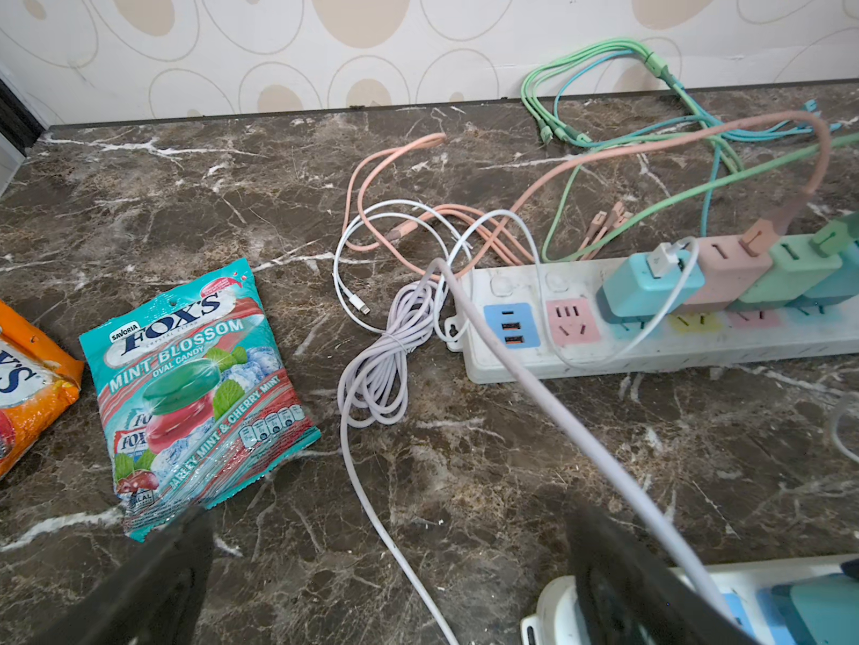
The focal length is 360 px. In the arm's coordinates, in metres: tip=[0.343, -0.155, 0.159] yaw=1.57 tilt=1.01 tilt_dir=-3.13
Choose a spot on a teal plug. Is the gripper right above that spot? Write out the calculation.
Teal plug: at (634, 294)
Going straight down, the gripper lands at: (387, 545)
Error right in the picture ≈ 0.153 m
Error up in the picture ≈ 0.123 m
Picture right, in the arm's axes = (cos(yaw), sin(yaw)) = (cos(1.57), sin(1.57)) = (0.001, 1.000)
Picture up, in the arm's axes = (-sin(yaw), cos(yaw)) = (-1.000, 0.001)
Move = error right * picture right + error up * picture up = 0.153 * (0.001, 1.000) + 0.123 * (-1.000, 0.001) = (-0.123, 0.153) m
New position = tip + move = (0.343, -0.155) + (-0.123, 0.153) = (0.220, -0.002) m
Distance to move = sqrt((-0.123)^2 + 0.153^2) = 0.196 m
Lined up (within 0.02 m)? 0.196 >= 0.02, so no
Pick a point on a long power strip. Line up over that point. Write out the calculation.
Long power strip: at (713, 330)
Going straight down, the gripper lands at: (387, 545)
Error right in the picture ≈ 0.224 m
Error up in the picture ≈ 0.117 m
Picture right, in the arm's axes = (cos(yaw), sin(yaw)) = (cos(1.57), sin(1.57)) = (0.001, 1.000)
Picture up, in the arm's axes = (-sin(yaw), cos(yaw)) = (-1.000, 0.001)
Move = error right * picture right + error up * picture up = 0.224 * (0.001, 1.000) + 0.117 * (-1.000, 0.001) = (-0.117, 0.224) m
New position = tip + move = (0.343, -0.155) + (-0.117, 0.224) = (0.226, 0.069) m
Distance to move = sqrt((-0.117)^2 + 0.224^2) = 0.253 m
Lined up before the move (within 0.02 m)? 0.253 >= 0.02, so no
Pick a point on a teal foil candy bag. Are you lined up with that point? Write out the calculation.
Teal foil candy bag: at (201, 410)
Going straight down, the gripper lands at: (387, 545)
Error right in the picture ≈ -0.120 m
Error up in the picture ≈ 0.071 m
Picture right, in the arm's axes = (cos(yaw), sin(yaw)) = (cos(1.57), sin(1.57)) = (0.001, 1.000)
Picture up, in the arm's axes = (-sin(yaw), cos(yaw)) = (-1.000, 0.001)
Move = error right * picture right + error up * picture up = -0.120 * (0.001, 1.000) + 0.071 * (-1.000, 0.001) = (-0.071, -0.120) m
New position = tip + move = (0.343, -0.155) + (-0.071, -0.120) = (0.272, -0.275) m
Distance to move = sqrt((-0.071)^2 + (-0.120)^2) = 0.139 m
Lined up (within 0.02 m)? 0.139 >= 0.02, so no
